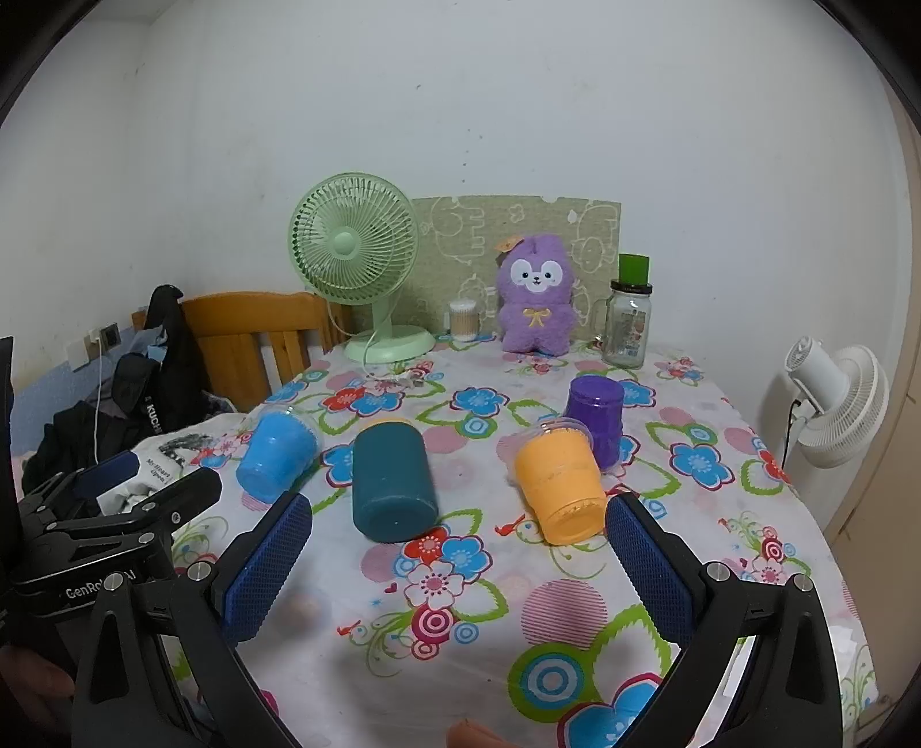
If a label said the orange cup at [558, 473] is shorter than the purple plush, would the label be inaccurate? No
If the rule is 'grab the orange cup at [558, 473] unless it is farther from the camera than the green fan', should the orange cup at [558, 473] be grabbed? Yes
Making a collage where they overlap and the real depth order is kept, which of the green fan or the blue cup at [282, 442] goes behind? The green fan
Supposing the image were spun a quarter turn four times, would the blue cup at [282, 442] lie to the left or right of the purple plush? Left
If depth keying removed only the more distant of the purple plush and the orange cup at [558, 473], would the orange cup at [558, 473] disappear from the picture? No
Suppose the robot's fingers can barely span the blue cup at [282, 442]. Would they span the purple plush? No
